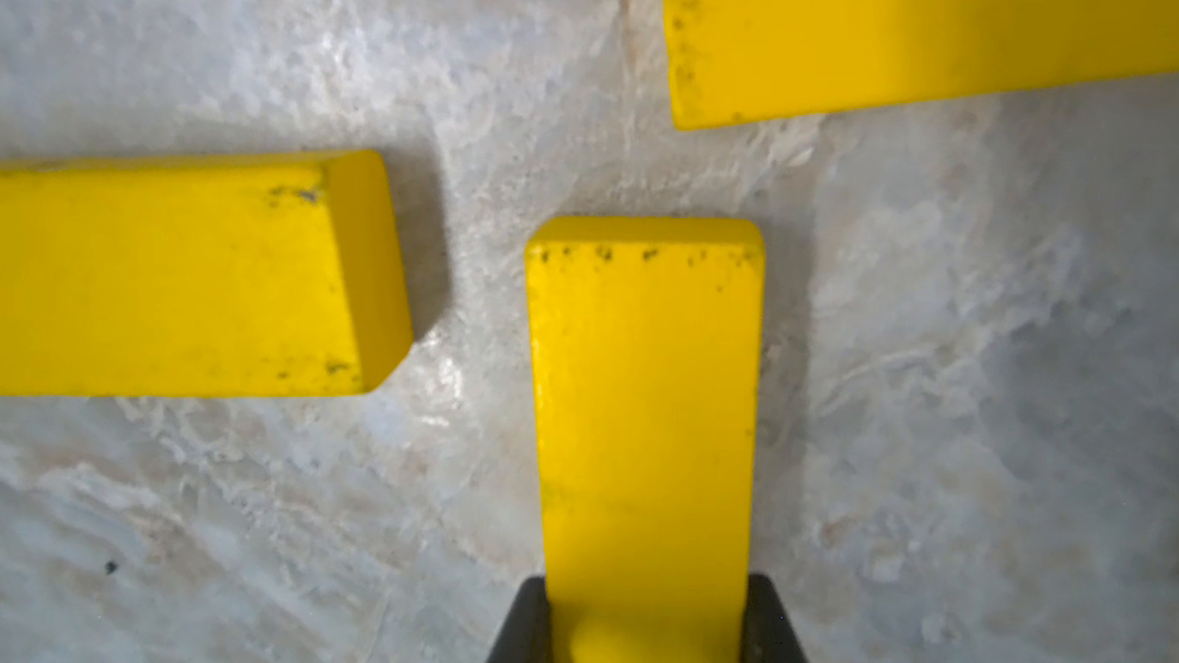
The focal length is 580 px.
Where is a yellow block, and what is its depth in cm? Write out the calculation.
Position in the image: (142, 274)
Endpoints: (131, 160), (139, 394)
Size in the image = sqrt((139 - 131)^2 + (394 - 160)^2) = 234 px
True size: about 3.0 cm
Depth = focal length * true size / size in the image = 580 * 3.0 / 234 = 7.4 cm
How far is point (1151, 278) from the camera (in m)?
0.08
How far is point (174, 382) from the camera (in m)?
0.08
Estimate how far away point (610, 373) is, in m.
0.07
